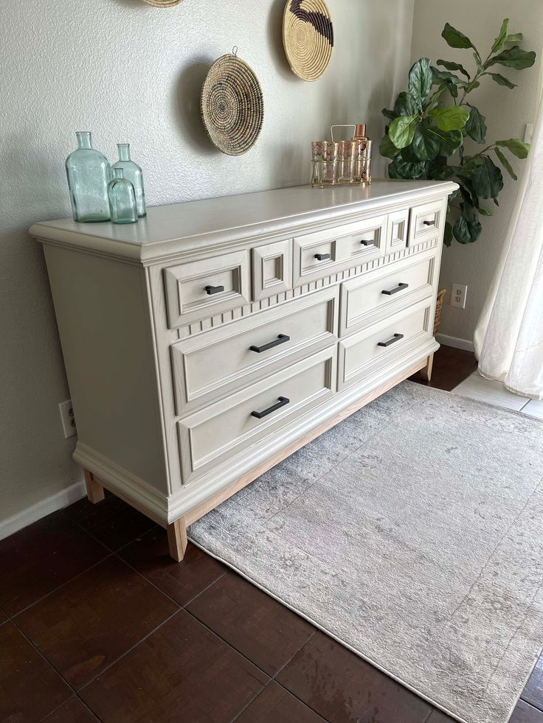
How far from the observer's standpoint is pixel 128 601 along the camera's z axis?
1.51m

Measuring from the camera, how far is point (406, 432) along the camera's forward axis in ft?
7.48

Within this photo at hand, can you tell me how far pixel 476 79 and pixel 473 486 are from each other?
6.23 ft

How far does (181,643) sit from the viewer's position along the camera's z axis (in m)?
1.38

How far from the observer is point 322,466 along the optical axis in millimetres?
2062

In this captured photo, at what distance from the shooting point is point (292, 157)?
7.84 feet

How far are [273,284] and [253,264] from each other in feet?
0.36

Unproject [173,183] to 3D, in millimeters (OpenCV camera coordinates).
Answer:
(-334, -608, 1938)

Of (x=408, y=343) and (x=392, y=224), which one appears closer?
(x=392, y=224)

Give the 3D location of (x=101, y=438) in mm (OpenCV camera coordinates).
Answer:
(-518, 236, 1728)

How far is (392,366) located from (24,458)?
146 cm

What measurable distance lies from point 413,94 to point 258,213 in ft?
4.03

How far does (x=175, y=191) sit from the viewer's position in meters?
1.95

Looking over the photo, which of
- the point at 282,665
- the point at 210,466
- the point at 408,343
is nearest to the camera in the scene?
the point at 282,665

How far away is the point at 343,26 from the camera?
2.45 m

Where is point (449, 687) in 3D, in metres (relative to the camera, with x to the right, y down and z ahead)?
(0.40, 0.73, 1.27)

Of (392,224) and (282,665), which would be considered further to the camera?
(392,224)

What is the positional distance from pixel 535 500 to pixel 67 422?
1558 millimetres

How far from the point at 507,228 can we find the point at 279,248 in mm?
1565

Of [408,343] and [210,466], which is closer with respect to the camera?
[210,466]

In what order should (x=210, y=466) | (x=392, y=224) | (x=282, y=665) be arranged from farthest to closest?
1. (x=392, y=224)
2. (x=210, y=466)
3. (x=282, y=665)

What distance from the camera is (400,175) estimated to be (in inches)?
103

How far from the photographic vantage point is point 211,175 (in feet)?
6.76
